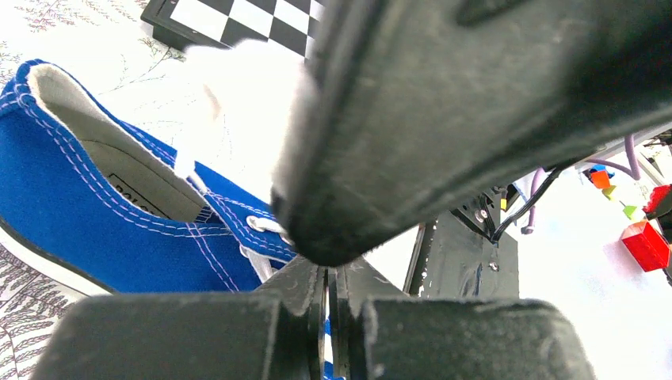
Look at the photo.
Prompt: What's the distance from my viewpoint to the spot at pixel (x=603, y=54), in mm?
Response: It's about 43 mm away.

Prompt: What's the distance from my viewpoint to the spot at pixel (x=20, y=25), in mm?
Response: It's about 201 mm away.

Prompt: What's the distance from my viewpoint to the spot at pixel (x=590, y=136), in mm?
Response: It's about 46 mm away.

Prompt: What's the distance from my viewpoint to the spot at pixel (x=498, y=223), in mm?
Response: It's about 384 mm away.

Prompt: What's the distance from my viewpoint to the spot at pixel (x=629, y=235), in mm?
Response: It's about 612 mm away.

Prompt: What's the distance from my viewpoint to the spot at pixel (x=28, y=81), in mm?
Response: It's about 111 mm away.

